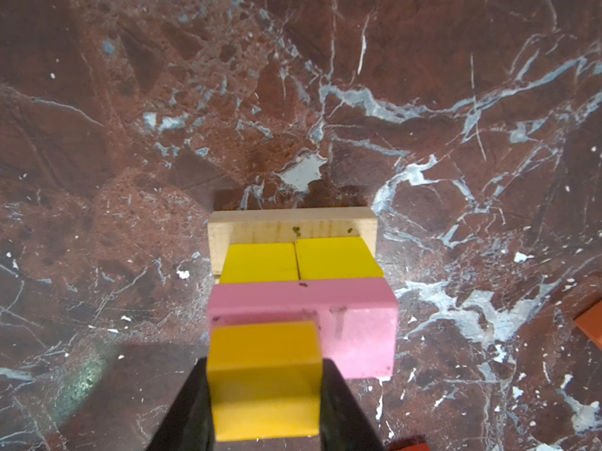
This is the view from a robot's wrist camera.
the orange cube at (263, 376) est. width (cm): 3.0
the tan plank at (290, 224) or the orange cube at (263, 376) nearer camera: orange cube
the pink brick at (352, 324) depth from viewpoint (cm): 9.9
